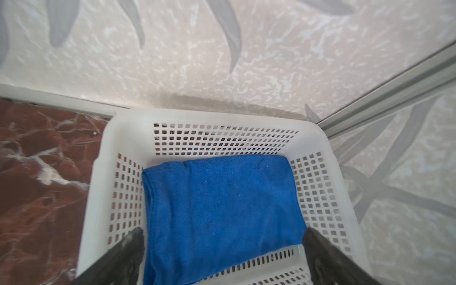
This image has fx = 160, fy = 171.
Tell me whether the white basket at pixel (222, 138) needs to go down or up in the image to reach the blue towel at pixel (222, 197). down
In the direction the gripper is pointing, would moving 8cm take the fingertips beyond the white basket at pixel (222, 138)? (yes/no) no
